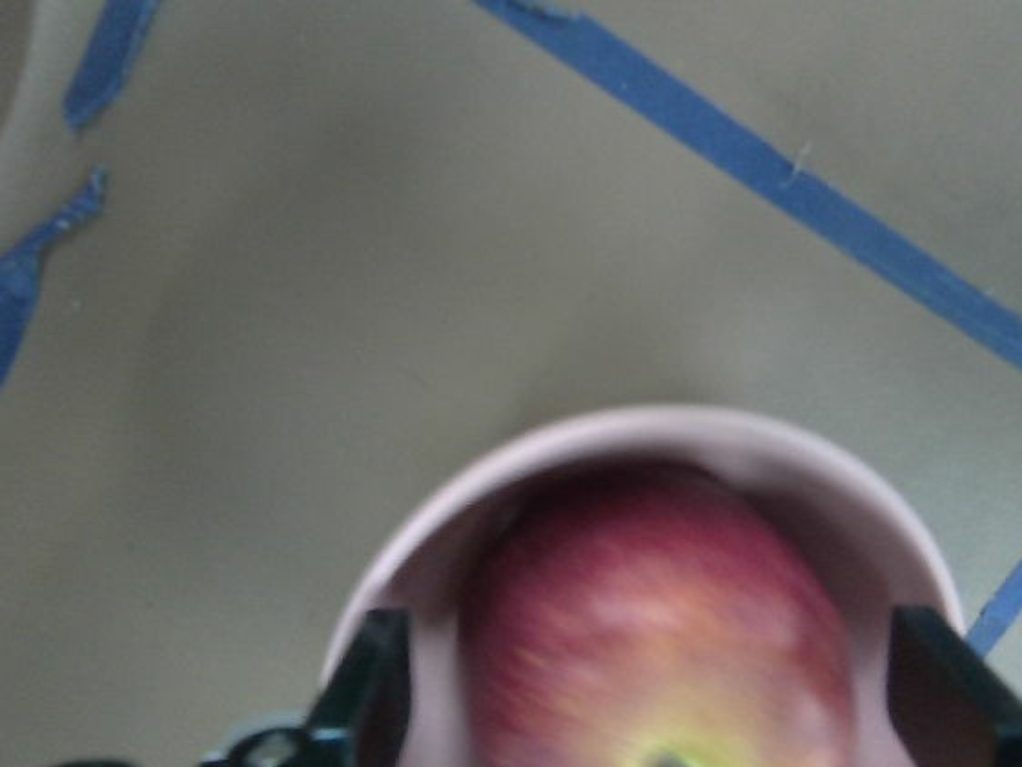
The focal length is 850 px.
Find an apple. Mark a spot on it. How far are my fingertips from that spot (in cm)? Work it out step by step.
Where the fingertips would meet: at (644, 640), depth ≈ 15.9 cm
Apple: at (654, 645), depth ≈ 14.1 cm
Ahead = object depth - fingertip depth = 14.1 - 15.9 = -1.8 cm
Right of the fingertips ≈ 0.0 cm
Down from the fingertips ≈ -0.3 cm
Total distance = sqrt(ahead^2 + right^2 + down^2) = sqrt((-1.8)^2 + 0.0^2 + (-0.3)^2) = 1.8 cm
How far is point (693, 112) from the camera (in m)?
0.177
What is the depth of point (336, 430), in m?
0.187
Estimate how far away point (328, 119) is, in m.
0.168
